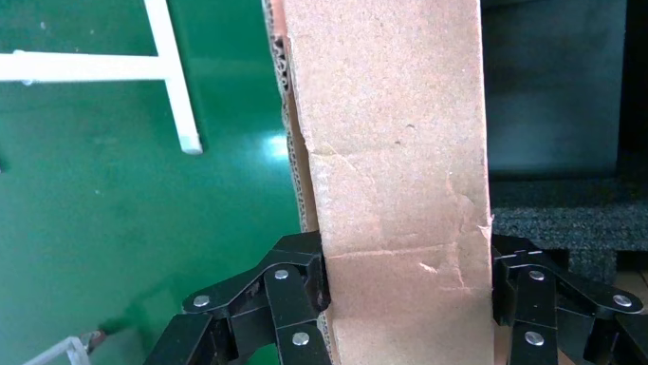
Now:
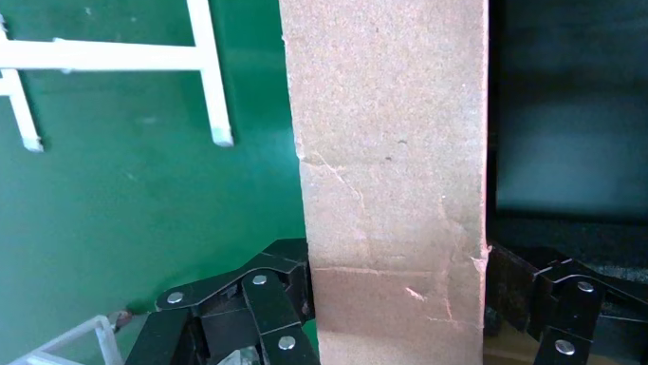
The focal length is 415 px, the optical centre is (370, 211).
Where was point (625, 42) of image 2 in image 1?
[550, 17]
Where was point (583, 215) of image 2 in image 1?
[530, 174]
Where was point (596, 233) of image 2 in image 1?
[540, 187]
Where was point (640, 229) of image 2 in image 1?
[578, 181]
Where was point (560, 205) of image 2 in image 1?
[509, 167]
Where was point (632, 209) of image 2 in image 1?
[570, 165]
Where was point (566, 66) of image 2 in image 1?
[504, 41]
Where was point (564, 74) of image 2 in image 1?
[502, 49]
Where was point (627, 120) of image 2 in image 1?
[558, 86]
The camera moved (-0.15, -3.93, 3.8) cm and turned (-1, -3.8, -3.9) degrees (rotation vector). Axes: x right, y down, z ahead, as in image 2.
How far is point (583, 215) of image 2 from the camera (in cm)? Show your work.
Same point in image 1: (530, 174)
Lens distortion: small
Without the rotation = (530, 174) rotated by (1, 3.8, 3.9) degrees = (565, 178)
Disparity in y = 178 - 215 = -37 px
Pixels from centre = 178 - 211 = -33 px
Depth = (focal length * move down - pixels from centre * move ahead) / disparity = (415 * (-3.93) - (-33) * 3.8) / (-37) = (-1630.95 - (-125.4)) / (-37) = -1505.55 / (-37) = 40.7 cm
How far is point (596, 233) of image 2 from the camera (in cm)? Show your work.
Same point in image 1: (540, 187)
Lens distortion: small
Without the rotation = (540, 187) rotated by (1, 3.8, 3.9) degrees = (575, 192)
Disparity in y = 192 - 233 = -41 px
Pixels from centre = 192 - 211 = -19 px
Depth = (focal length * move down - pixels from centre * move ahead) / disparity = (415 * (-3.93) - (-19) * 3.8) / (-41) = (-1630.95 - (-72.2)) / (-41) = -1558.75 / (-41) = 38.0 cm
